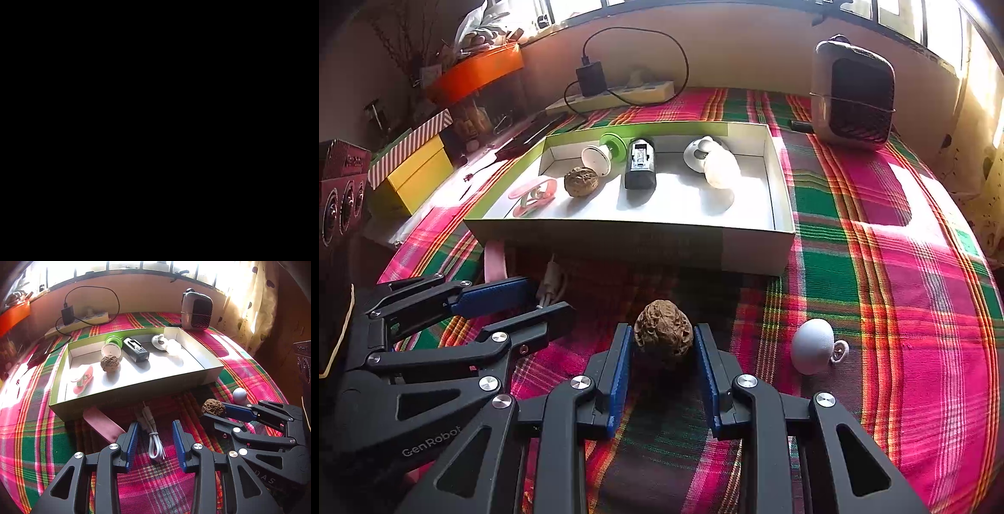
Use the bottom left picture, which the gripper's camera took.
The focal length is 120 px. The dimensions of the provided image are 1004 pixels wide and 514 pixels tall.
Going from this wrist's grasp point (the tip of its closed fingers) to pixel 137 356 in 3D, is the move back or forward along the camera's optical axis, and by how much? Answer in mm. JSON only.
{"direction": "forward", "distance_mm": 52}

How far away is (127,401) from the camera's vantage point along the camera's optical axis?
5.28 inches

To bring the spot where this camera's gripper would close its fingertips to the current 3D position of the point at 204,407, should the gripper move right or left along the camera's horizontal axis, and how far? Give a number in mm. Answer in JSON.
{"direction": "right", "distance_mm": 58}

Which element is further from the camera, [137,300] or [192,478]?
[137,300]

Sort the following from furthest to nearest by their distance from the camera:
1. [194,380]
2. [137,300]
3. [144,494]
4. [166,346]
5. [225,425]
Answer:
[137,300] → [166,346] → [194,380] → [225,425] → [144,494]

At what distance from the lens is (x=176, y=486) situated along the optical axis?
9.0 cm

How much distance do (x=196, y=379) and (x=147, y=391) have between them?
0.227 feet

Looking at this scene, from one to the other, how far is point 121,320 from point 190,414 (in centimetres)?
38.9

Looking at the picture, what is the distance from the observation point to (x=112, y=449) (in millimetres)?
74

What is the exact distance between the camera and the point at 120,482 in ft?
0.287

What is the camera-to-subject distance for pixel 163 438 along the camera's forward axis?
0.402 feet

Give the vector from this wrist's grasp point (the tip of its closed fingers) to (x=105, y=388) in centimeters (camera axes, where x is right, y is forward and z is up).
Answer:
(-6.9, 2.5, 4.1)

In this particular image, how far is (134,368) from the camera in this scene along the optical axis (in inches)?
7.38

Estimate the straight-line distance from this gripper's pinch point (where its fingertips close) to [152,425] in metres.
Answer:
0.005

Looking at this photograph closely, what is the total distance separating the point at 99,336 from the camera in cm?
19.1

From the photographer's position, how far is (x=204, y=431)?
0.131 meters

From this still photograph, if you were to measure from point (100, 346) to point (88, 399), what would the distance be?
0.479ft

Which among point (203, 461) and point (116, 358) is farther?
point (116, 358)

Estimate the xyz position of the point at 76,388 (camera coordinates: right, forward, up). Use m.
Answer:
(-0.108, 0.138, 0.007)

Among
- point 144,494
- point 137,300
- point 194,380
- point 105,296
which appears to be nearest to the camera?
point 144,494

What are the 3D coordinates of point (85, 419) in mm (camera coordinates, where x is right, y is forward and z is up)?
(-69, 102, -26)

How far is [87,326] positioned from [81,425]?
36.2 centimetres

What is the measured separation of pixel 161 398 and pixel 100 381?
0.092 m

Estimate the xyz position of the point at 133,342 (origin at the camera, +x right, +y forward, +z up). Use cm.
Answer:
(-4.2, 20.4, 9.4)

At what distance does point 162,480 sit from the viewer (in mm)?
93

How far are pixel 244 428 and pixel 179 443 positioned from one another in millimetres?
66

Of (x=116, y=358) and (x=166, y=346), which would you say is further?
(x=166, y=346)
